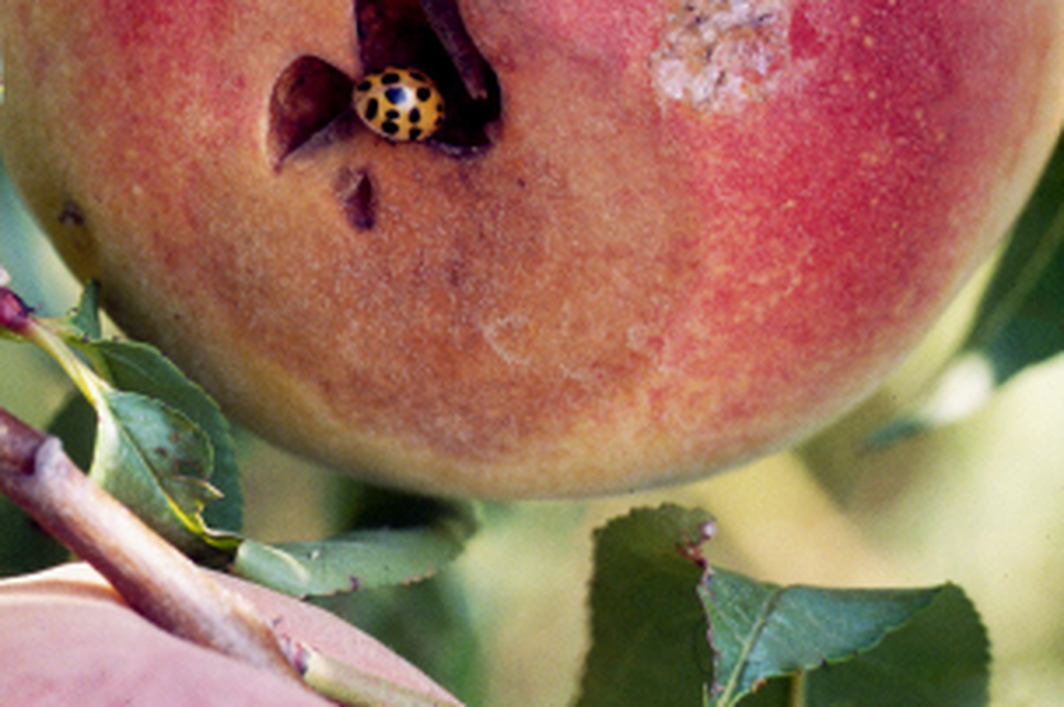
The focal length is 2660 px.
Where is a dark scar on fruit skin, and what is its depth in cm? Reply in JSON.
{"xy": [390, 43], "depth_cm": 17.8}
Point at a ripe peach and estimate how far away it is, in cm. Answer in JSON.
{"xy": [68, 652], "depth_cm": 15.2}
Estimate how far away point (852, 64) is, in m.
0.174
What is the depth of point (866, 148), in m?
0.176
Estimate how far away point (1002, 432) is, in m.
0.260
